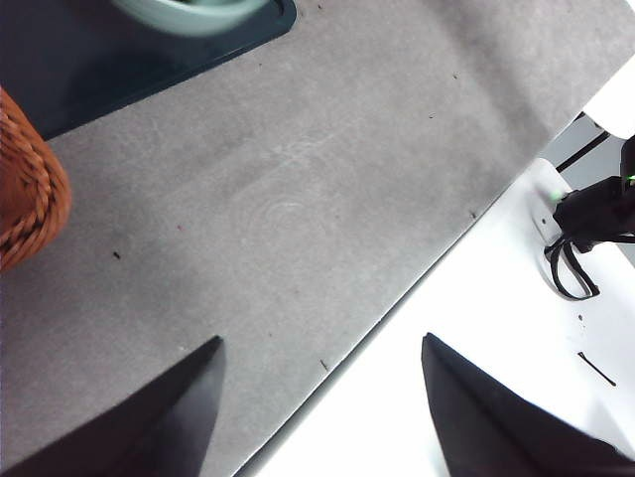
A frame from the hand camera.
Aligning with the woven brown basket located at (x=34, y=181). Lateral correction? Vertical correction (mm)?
143mm left, then 20mm up
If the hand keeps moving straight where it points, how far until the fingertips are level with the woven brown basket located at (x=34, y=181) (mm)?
112mm
